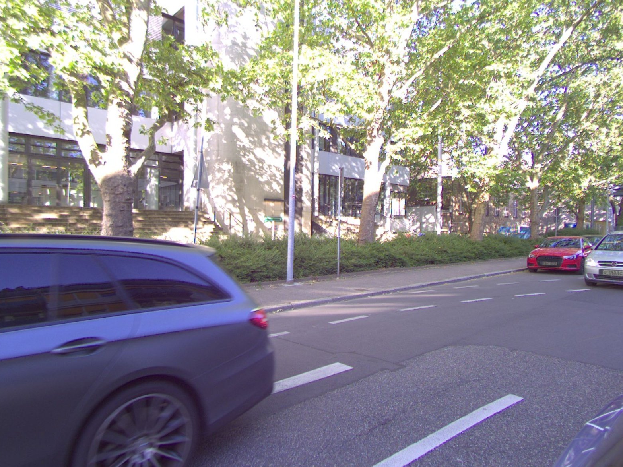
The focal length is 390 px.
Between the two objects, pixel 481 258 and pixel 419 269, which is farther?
pixel 481 258

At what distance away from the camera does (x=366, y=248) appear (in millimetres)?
13561

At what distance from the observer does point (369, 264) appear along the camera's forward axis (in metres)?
13.3

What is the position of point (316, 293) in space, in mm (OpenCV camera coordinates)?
(112, 1351, 9325)

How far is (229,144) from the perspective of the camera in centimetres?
1880

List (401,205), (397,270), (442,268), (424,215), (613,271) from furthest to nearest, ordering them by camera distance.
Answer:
(424,215) → (401,205) → (442,268) → (397,270) → (613,271)

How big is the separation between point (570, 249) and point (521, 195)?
40.4m

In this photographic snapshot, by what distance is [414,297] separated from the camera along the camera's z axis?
31.0ft

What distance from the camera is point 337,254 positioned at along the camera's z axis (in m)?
12.5

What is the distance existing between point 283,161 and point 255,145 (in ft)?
6.31

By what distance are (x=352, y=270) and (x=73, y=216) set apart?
1039 cm

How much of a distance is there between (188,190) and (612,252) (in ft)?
56.4

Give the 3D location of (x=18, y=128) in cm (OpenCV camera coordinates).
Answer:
(-1298, -449, 1653)

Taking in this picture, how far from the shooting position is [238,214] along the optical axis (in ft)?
62.5

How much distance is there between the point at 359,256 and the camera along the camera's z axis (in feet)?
43.4

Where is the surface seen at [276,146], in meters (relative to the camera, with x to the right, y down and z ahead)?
(-1.85, -4.43, 20.62)

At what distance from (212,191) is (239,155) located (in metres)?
2.16

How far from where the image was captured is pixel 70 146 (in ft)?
72.8

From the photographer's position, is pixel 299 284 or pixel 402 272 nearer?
pixel 299 284

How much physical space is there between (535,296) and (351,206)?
19.3 metres

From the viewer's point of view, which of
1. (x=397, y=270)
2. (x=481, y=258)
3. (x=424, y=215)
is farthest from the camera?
(x=424, y=215)

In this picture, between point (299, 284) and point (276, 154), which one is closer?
point (299, 284)

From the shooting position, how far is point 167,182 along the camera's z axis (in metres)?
23.5
